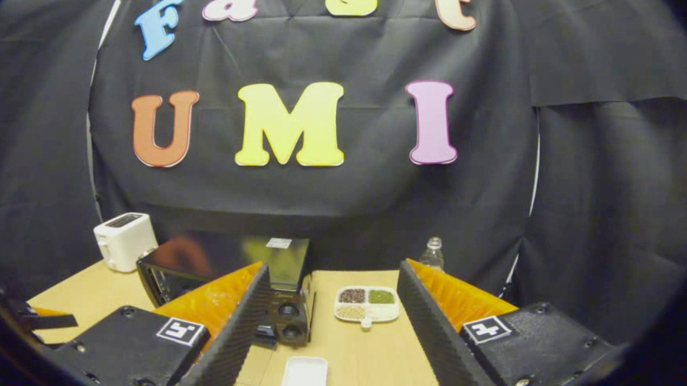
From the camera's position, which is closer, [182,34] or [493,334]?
[493,334]

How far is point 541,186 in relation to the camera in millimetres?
751

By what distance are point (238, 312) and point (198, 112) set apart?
2.817 feet

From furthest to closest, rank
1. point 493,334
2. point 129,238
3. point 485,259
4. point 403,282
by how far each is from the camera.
point 485,259
point 129,238
point 403,282
point 493,334

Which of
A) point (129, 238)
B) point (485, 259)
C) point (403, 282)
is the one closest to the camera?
point (403, 282)

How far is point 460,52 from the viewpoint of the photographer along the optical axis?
0.70 metres

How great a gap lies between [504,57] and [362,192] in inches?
31.01

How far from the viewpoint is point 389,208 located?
0.81 m

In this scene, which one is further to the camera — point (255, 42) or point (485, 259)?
point (485, 259)

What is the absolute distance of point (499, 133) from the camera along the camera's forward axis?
0.76 metres

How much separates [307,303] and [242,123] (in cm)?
63.3

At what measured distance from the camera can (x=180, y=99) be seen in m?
0.72

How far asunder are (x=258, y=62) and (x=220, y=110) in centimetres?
22.1

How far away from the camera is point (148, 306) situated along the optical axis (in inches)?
18.47

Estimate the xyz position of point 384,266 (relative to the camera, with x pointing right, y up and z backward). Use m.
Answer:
(0.141, -0.286, -0.844)

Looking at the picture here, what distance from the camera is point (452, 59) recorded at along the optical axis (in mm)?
710

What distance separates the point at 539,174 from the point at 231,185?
1.10 metres

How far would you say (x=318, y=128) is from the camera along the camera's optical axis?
0.77 metres

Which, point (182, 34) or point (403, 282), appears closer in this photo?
point (403, 282)

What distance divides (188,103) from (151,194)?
1.367ft

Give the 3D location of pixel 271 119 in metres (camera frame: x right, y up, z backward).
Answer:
(-0.226, 0.259, -0.761)

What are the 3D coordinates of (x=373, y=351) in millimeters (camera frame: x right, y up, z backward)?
(65, -374, -436)

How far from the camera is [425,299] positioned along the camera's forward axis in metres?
0.11
